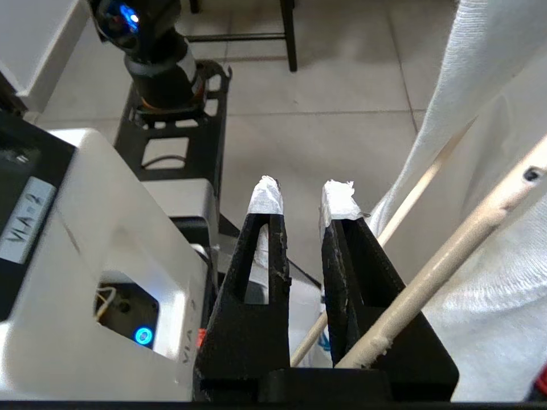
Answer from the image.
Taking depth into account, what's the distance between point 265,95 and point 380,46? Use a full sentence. Point 380,46 lies at a distance from point 265,95 of about 43.4 cm.
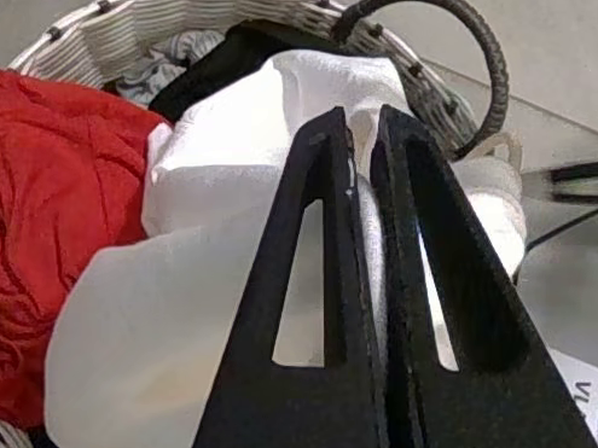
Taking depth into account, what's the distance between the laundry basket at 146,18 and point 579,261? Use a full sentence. Point 579,261 lies at a distance from the laundry basket at 146,18 of about 39.9 cm.
